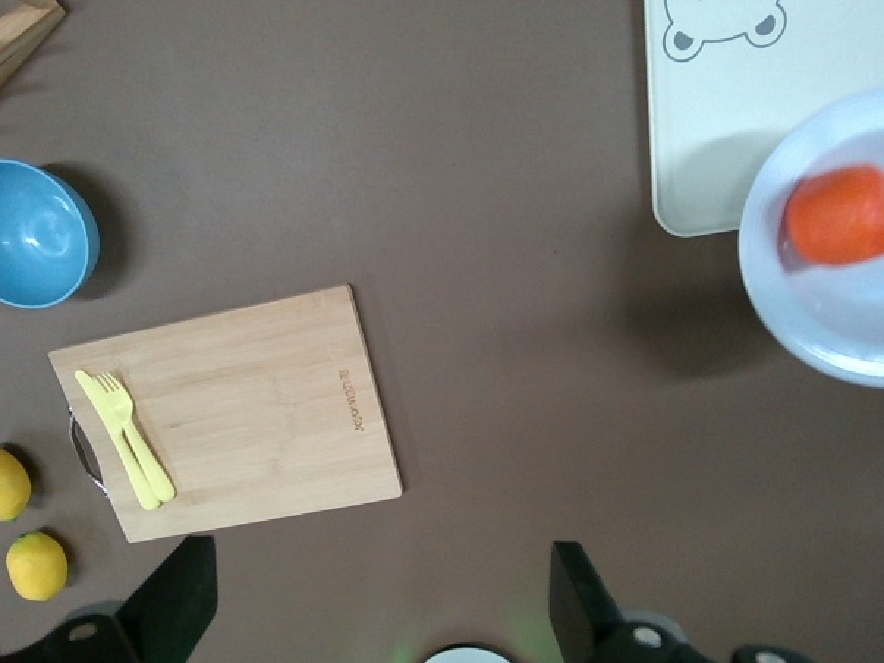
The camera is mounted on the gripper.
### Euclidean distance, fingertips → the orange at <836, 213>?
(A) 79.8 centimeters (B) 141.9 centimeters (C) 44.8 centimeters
(C) 44.8 centimeters

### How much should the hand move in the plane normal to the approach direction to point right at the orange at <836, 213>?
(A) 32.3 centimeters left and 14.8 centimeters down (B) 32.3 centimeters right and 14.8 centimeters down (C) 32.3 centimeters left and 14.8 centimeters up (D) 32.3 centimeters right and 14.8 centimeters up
(D) 32.3 centimeters right and 14.8 centimeters up

